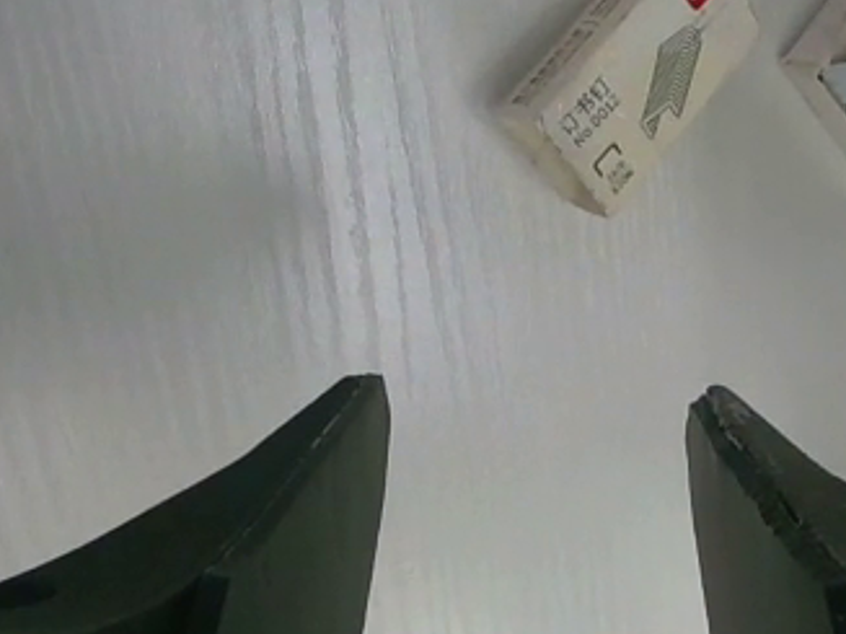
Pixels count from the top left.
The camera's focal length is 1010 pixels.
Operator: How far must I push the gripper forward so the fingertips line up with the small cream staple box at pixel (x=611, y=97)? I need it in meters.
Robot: The small cream staple box at pixel (x=611, y=97) is 0.076 meters ahead.
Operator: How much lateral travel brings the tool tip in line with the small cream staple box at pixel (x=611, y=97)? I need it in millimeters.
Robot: About 15 millimeters to the right.
